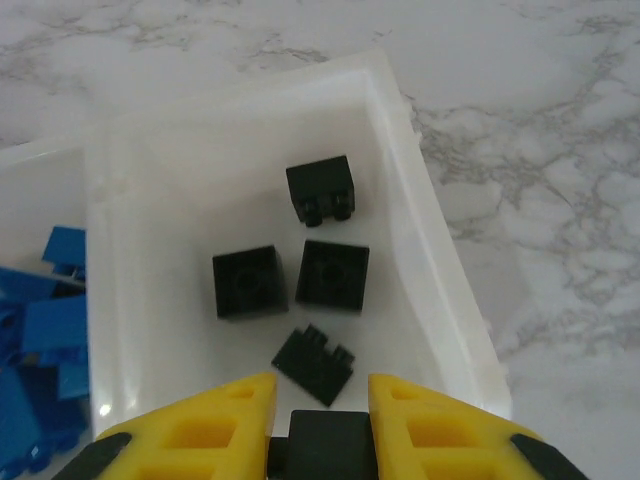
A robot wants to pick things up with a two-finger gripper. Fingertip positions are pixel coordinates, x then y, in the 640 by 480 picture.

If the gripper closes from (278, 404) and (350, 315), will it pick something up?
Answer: Yes

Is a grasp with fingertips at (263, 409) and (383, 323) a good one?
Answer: No

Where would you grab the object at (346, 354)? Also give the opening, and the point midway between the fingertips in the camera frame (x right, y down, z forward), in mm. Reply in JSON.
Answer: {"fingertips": [[292, 405], [348, 323]], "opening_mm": 47, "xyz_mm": [1, 59, 193]}

